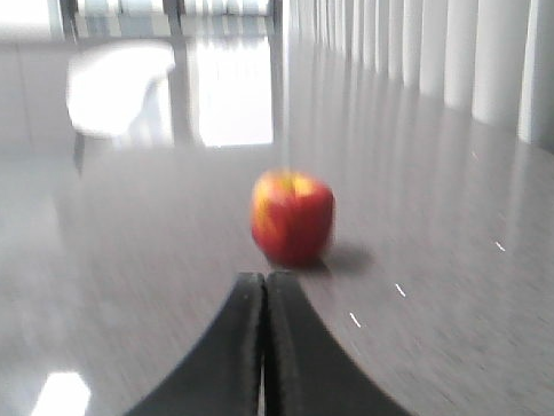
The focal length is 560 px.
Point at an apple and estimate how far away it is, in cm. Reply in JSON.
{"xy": [292, 216], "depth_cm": 44.8}
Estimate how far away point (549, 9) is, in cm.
82.4
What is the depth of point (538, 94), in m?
0.87
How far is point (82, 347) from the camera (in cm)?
35.1
